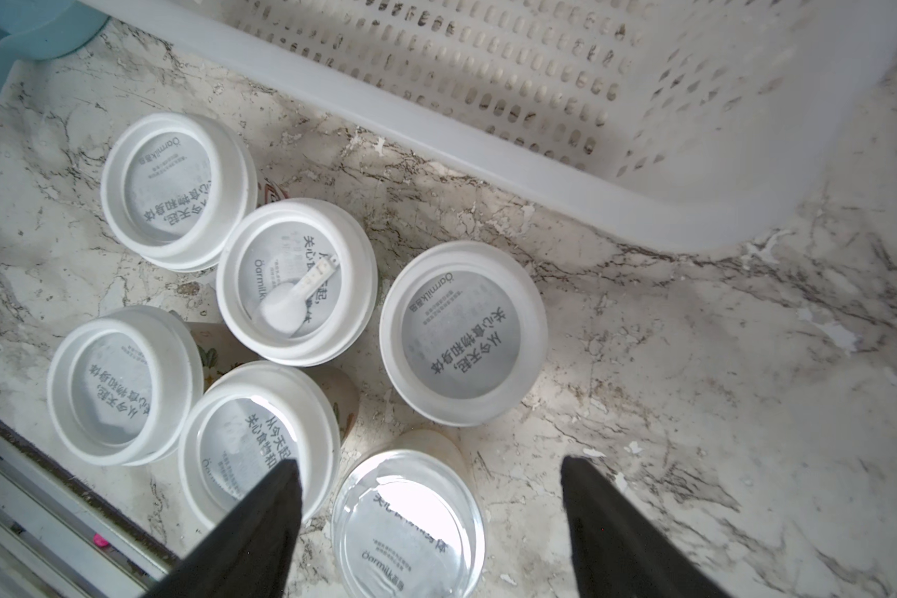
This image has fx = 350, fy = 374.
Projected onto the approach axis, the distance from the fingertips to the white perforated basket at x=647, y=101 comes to 15.2 centimeters.
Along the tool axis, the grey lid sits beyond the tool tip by 2.9 centimeters.
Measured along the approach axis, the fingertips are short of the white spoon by 7.2 centimeters.
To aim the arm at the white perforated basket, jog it 12.1 centimeters right and 8.6 centimeters up.
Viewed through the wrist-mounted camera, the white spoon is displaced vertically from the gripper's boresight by 1.0 centimeters up.
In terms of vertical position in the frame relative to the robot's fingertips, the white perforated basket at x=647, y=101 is further up.
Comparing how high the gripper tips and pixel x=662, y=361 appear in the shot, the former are lower.
